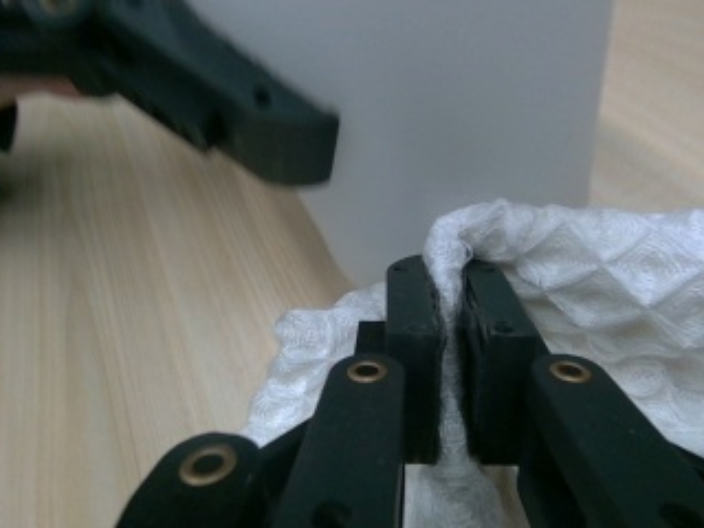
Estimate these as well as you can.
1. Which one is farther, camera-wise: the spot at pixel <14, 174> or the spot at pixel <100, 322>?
The spot at pixel <14, 174>.
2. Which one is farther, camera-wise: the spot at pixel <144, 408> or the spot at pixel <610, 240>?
The spot at pixel <144, 408>.
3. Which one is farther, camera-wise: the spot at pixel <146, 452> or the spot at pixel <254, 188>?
The spot at pixel <254, 188>.
